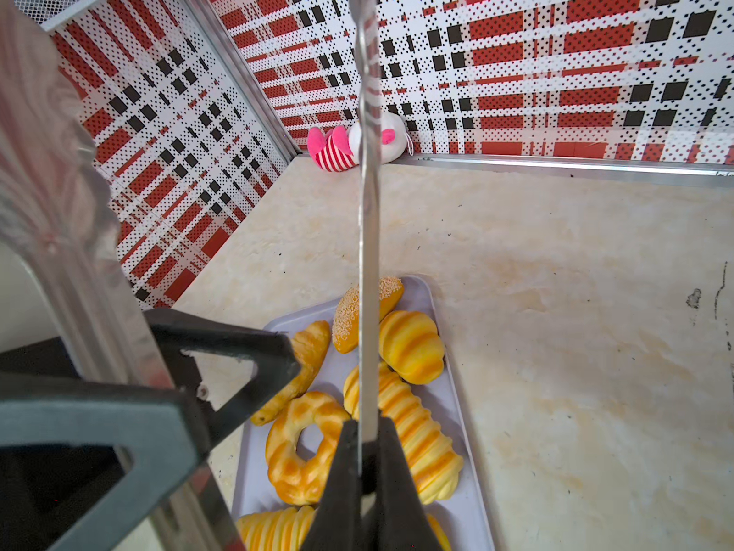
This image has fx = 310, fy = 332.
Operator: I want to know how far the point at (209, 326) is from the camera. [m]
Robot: approx. 0.120 m
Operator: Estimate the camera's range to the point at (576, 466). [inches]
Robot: approx. 10.6 in
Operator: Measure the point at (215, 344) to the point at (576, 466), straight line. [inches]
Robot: approx. 12.2 in
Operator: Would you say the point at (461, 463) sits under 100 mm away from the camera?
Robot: nope
